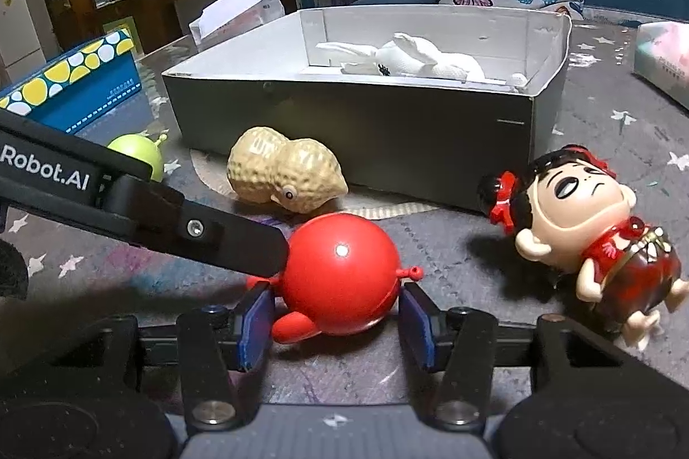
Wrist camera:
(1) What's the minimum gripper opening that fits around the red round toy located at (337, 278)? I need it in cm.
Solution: Somewhere near 5.3 cm.
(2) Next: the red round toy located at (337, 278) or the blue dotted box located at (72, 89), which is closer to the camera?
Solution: Should be the red round toy.
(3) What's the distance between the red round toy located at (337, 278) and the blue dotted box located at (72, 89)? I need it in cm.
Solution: Just about 48.9 cm.
